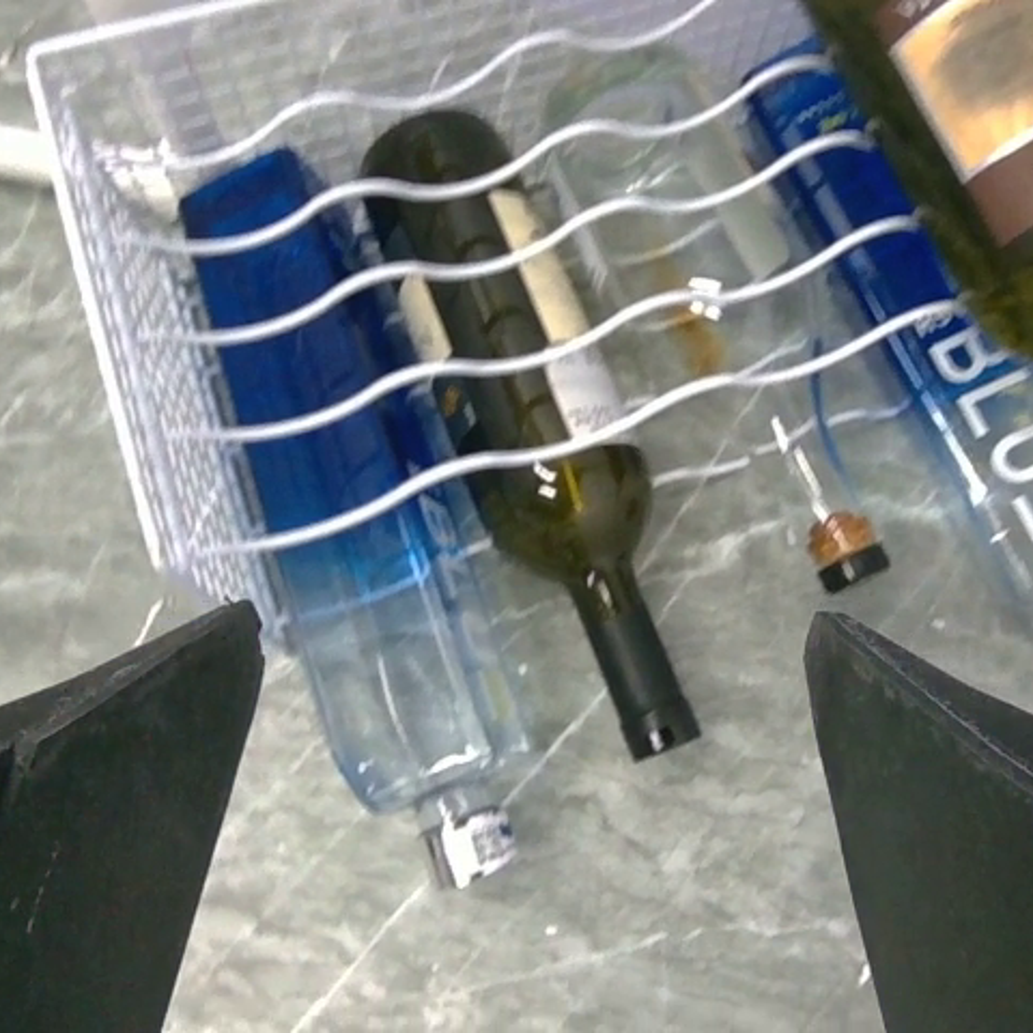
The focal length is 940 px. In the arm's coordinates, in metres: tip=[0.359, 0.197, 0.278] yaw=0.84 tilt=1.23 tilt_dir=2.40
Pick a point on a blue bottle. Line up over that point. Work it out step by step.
Blue bottle: at (379, 597)
Where the gripper would land: (542, 775)
Gap right in the picture: about -0.059 m
Gap up in the picture: about 0.056 m
Picture right, in the arm's axes = (cos(yaw), sin(yaw)) = (cos(0.84), sin(0.84)) = (0.667, 0.745)
Picture up, in the arm's axes = (-sin(yaw), cos(yaw)) = (-0.745, 0.667)
Move = gap right * picture right + gap up * picture up = -0.059 * (0.667, 0.745) + 0.056 * (-0.745, 0.667) = (-0.081, -0.007) m
Target = tip + move = (0.359, 0.197) + (-0.081, -0.007) = (0.278, 0.190) m
Length of the move = sqrt((-0.081)^2 + (-0.007)^2) = 0.081 m
Lined up already (within 0.02 m)? 0.081 >= 0.02, so no
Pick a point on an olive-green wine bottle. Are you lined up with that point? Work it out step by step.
Olive-green wine bottle: at (1008, 130)
Where the gripper would land: (542, 775)
Gap right in the picture: about 0.152 m
Gap up in the picture: about 0.187 m
Picture right, in the arm's axes = (cos(yaw), sin(yaw)) = (cos(0.84), sin(0.84)) = (0.667, 0.745)
Picture up, in the arm's axes = (-sin(yaw), cos(yaw)) = (-0.745, 0.667)
Move = gap right * picture right + gap up * picture up = 0.152 * (0.667, 0.745) + 0.187 * (-0.745, 0.667) = (-0.038, 0.238) m
Target = tip + move = (0.359, 0.197) + (-0.038, 0.238) = (0.321, 0.435) m
Length of the move = sqrt((-0.038)^2 + 0.238^2) = 0.241 m
Lined up (within 0.02 m)? 0.241 >= 0.02, so no
